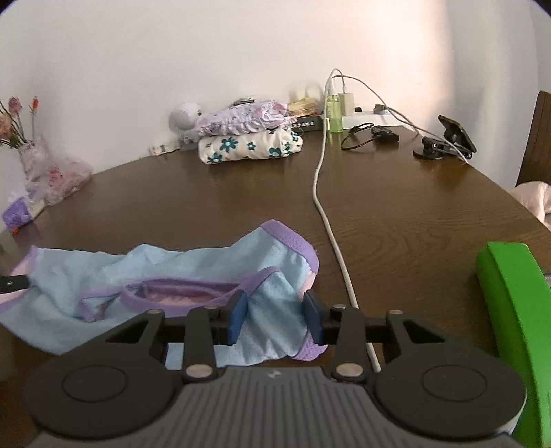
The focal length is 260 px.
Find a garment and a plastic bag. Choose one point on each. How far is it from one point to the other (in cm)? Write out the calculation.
Garment: at (280, 142), depth: about 41.1 cm
Plastic bag: at (65, 176), depth: about 59.7 cm
Difference in the image plane: about 66.6 cm
Depth difference = 59.7 - 41.1 = 18.6 cm
Total distance = sqrt(difference in the image plane^2 + depth difference^2) = sqrt(66.6^2 + 18.6^2) = 69.1 cm
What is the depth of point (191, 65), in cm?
57.2
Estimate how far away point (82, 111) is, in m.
0.613
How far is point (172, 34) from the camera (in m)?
0.511
